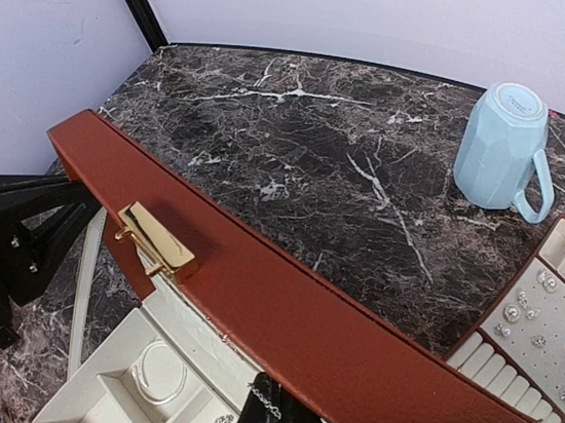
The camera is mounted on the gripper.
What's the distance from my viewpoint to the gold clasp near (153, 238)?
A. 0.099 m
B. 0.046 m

A

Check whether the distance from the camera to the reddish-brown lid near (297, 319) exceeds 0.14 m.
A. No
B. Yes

A

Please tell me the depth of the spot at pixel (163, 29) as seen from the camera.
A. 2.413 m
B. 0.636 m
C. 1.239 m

B

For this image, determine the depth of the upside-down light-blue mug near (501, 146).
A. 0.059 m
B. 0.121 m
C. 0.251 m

C

